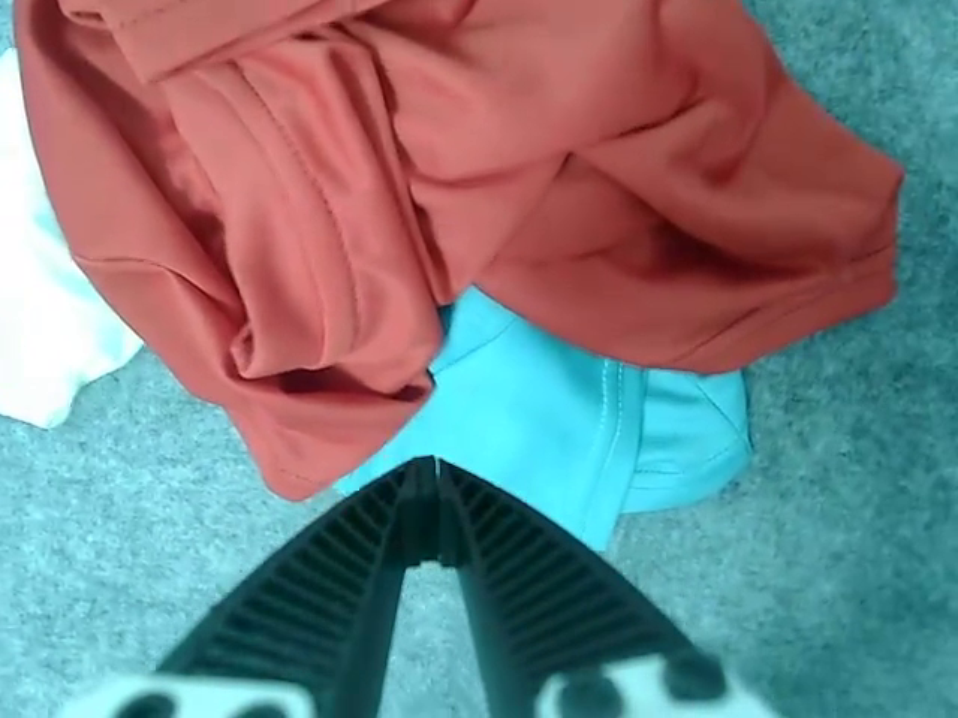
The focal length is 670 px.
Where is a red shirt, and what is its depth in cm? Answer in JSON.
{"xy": [449, 180], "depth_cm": 16.1}
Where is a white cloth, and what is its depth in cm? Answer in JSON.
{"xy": [38, 322], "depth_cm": 23.4}
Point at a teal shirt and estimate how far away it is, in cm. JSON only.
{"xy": [553, 419], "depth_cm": 21.2}
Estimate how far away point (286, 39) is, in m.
0.150
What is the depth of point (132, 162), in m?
0.178
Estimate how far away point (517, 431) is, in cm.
21.5
